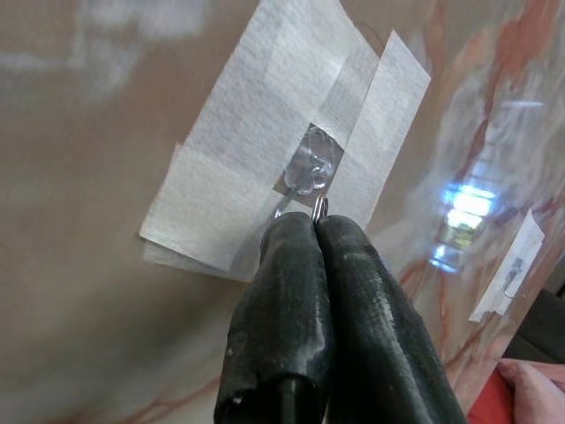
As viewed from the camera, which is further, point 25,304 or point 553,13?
point 553,13

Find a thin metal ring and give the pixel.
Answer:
[318, 208]

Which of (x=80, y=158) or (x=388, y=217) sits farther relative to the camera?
(x=388, y=217)

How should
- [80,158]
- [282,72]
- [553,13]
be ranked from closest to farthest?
1. [80,158]
2. [282,72]
3. [553,13]

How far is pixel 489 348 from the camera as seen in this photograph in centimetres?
45.6

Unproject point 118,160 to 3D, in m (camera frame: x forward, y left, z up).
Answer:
(0.089, 0.040, 0.011)

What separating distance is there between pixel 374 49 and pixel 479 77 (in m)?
0.094

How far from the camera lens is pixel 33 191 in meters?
0.080

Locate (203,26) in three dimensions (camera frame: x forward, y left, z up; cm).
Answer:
(9.1, 2.0, 4.6)

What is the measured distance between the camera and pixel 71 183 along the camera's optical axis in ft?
0.276

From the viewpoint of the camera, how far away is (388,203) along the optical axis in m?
0.171

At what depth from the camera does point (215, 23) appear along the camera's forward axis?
0.303 feet

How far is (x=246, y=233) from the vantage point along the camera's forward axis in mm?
121

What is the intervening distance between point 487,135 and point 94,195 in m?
0.225

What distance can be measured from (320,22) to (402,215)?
0.358 feet

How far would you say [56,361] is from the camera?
0.095 m

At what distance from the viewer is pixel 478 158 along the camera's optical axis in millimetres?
226

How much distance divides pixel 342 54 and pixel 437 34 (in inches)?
2.34
